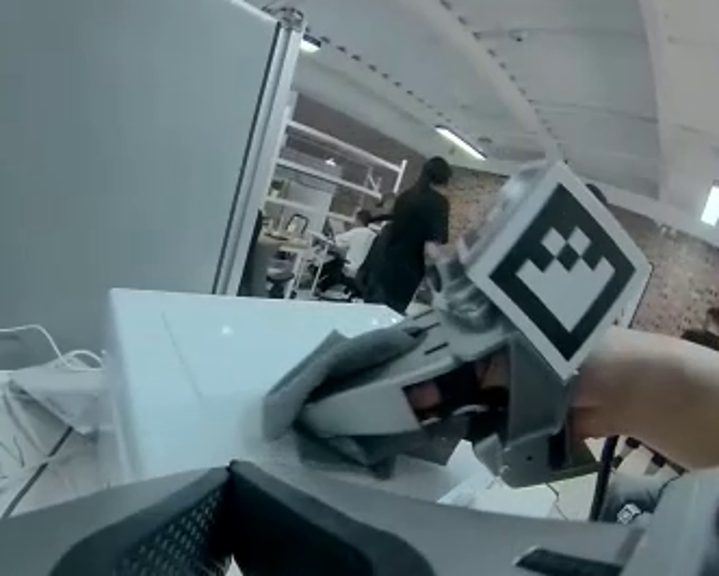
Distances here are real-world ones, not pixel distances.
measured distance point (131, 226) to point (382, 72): 372 cm
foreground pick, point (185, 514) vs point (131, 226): point (185, 514)
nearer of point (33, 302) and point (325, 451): point (325, 451)
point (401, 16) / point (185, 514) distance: 336 cm
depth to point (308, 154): 360 cm
